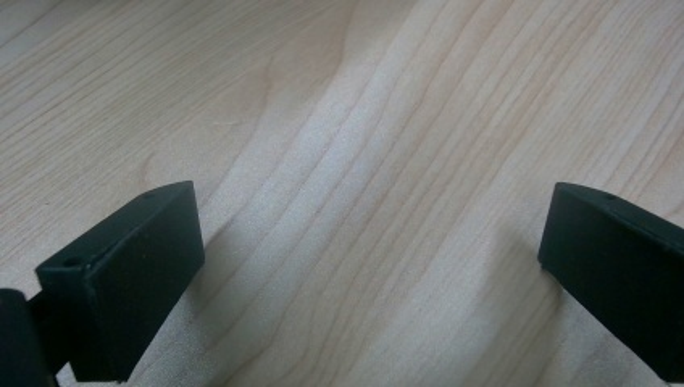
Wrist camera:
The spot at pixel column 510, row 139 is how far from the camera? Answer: 155 mm
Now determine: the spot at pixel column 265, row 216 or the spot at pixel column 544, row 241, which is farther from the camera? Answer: the spot at pixel column 265, row 216
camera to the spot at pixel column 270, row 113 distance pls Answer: 155 mm
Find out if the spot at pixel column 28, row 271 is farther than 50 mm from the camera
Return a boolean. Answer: true
